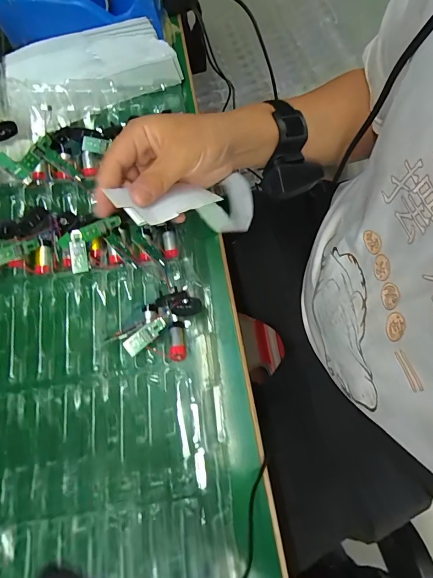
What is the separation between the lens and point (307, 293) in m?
0.433

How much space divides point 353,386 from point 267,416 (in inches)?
7.16

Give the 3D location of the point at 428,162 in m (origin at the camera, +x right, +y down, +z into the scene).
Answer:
(0.135, -0.081, 0.206)

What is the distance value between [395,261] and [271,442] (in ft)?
1.098

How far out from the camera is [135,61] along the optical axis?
0.390 meters

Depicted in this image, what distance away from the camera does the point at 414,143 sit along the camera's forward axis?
213mm

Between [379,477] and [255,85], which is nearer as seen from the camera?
[379,477]

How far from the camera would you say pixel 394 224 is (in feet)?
0.847

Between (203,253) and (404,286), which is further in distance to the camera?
(203,253)

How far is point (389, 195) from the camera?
0.823ft

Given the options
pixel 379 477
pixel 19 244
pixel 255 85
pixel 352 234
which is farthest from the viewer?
pixel 255 85

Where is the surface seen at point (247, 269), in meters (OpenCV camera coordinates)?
(0.048, -0.036, 0.537)

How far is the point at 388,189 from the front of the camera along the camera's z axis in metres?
0.249

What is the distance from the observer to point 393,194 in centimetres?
24.6

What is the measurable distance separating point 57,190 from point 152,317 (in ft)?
0.601

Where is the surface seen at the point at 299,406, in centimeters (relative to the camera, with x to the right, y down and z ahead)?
(11.7, 15.6, 51.3)

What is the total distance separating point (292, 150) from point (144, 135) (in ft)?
0.504

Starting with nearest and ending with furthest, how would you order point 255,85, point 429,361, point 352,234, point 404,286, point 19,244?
point 429,361 → point 404,286 → point 352,234 → point 19,244 → point 255,85

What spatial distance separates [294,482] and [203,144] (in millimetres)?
448

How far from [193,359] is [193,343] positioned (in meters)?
0.016

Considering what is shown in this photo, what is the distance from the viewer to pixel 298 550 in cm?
49.2

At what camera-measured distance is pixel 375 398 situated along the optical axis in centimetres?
32.7

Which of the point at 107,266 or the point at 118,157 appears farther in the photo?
the point at 107,266
